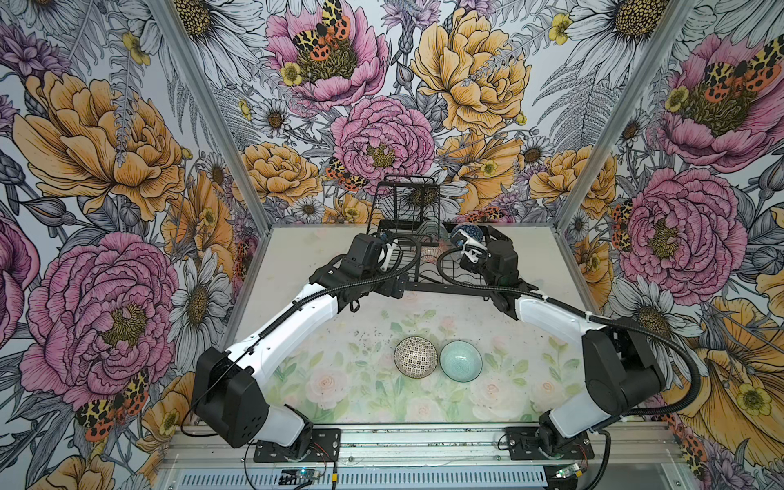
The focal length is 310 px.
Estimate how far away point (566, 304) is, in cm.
56.0
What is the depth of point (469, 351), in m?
0.880
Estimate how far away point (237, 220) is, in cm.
108.2
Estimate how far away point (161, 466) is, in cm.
73.2
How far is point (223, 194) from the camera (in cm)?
99.9
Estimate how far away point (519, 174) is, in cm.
110.7
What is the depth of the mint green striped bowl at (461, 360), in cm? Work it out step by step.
Opposite edges: (461, 339), (461, 382)
Actual span ≈ 11.4 cm
Span in pixels = 382 - 339 = 43 px
Depth = focal length * actual span / span in pixels = 310 * 11.4 / 43 = 82.2 cm
